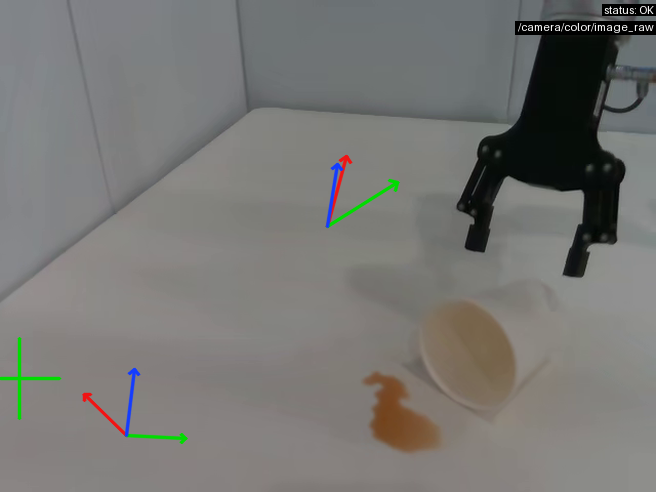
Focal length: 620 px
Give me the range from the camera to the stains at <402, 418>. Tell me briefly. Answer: Its depth is about 15.4 inches.
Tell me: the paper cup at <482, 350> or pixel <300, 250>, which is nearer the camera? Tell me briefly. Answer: The paper cup at <482, 350> is closer.
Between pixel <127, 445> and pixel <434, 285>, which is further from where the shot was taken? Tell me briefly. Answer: Pixel <434, 285> is further away.
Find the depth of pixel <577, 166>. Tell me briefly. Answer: Depth: 15.5 inches.
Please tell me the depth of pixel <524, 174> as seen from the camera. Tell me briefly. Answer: Somewhere near 16.1 inches.
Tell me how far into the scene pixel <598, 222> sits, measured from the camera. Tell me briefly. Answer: 15.8 inches from the camera.
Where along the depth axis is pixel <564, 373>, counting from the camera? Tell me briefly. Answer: Close to 16.8 inches.
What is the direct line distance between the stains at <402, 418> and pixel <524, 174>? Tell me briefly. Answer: It's about 6.9 inches.
